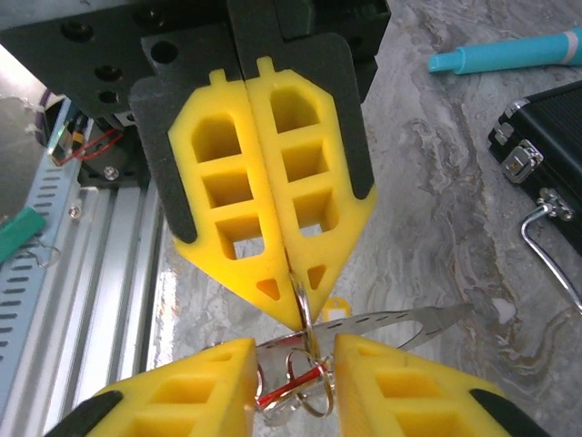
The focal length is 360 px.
hey, could you tell me where the metal handle is compared to the gripper's fingertips? i'd like x, y, z in m, with the camera's axes being x forward, y left, z up.
[0.224, -0.226, 0.044]
How far and in which direction is the metal latch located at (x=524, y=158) from the gripper's fingertips? Give it as x, y, z in m using camera axes x forward, y left, z up.
[0.235, -0.215, 0.091]
